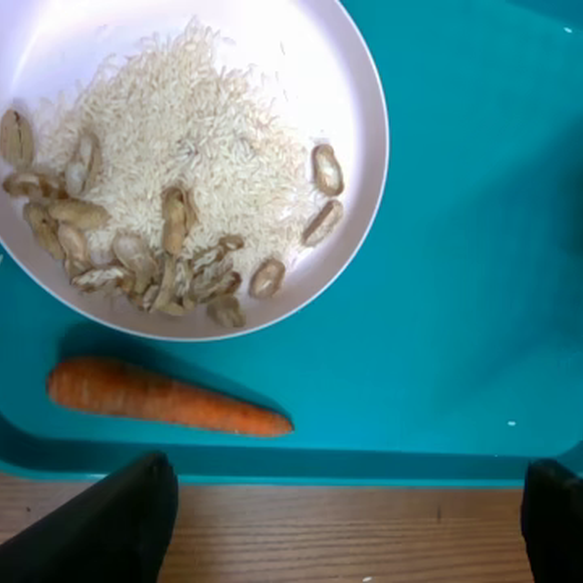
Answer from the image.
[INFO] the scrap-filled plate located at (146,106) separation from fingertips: 20.6 cm
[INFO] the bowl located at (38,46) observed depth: 22.1 cm
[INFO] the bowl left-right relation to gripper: left
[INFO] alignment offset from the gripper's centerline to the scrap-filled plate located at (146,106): left: 9.2 cm / up: 4.4 cm
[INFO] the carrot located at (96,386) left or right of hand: left
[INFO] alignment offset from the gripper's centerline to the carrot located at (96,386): left: 11.9 cm / down: 7.6 cm
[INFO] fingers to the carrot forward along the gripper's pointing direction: 13.1 cm
